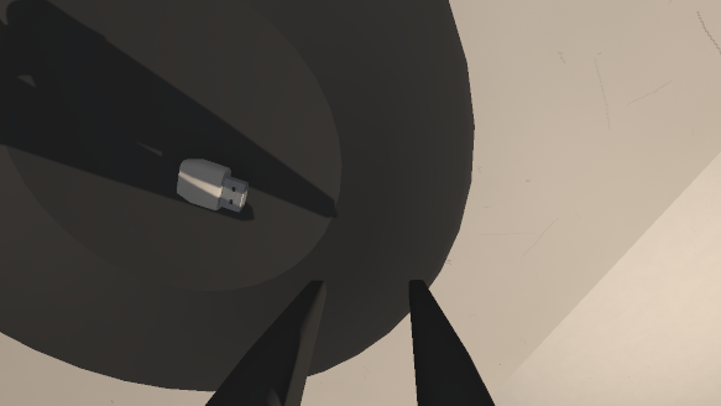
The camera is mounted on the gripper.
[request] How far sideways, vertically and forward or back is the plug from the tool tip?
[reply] left: 7 centimeters, then up: 4 centimeters, then forward: 2 centimeters
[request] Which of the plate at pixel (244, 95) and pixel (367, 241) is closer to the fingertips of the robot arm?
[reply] pixel (367, 241)
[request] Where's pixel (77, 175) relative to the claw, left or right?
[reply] left
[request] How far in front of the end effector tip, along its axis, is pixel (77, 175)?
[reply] roughly 2 centimeters
